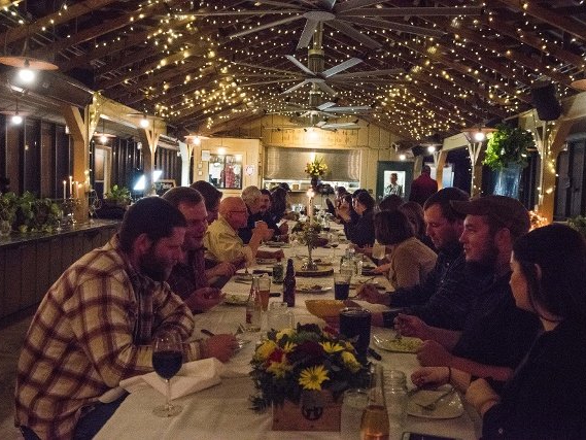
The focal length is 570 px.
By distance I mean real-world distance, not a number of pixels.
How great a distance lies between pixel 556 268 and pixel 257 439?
896 mm

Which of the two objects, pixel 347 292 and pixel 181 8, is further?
pixel 181 8

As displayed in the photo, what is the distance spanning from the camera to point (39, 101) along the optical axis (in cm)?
917

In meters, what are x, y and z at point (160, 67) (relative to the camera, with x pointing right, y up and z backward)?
(-2.45, 2.81, -10.63)

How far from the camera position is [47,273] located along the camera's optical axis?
6.83 metres

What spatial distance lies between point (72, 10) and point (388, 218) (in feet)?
15.4

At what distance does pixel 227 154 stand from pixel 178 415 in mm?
17929

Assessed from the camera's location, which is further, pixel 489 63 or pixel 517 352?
pixel 489 63

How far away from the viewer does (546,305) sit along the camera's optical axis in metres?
1.53

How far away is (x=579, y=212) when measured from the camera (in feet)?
35.6

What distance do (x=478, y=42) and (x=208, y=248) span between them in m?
5.18

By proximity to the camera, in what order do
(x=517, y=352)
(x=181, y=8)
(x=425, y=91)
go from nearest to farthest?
1. (x=517, y=352)
2. (x=181, y=8)
3. (x=425, y=91)

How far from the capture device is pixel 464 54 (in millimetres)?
8778

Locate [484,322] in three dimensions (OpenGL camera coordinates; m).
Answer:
(0.72, -0.38, -2.14)

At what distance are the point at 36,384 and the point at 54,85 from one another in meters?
6.59

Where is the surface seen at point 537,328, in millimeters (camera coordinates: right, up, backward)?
(869, -385, -2031)

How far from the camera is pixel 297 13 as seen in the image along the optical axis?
5.12m

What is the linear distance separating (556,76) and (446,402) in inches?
284

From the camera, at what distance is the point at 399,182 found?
2114 cm

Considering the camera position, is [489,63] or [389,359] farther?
[489,63]

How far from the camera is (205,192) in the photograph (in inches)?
174

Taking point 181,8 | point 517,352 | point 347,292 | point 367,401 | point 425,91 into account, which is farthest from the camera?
point 425,91

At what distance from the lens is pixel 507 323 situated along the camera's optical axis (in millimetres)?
2074
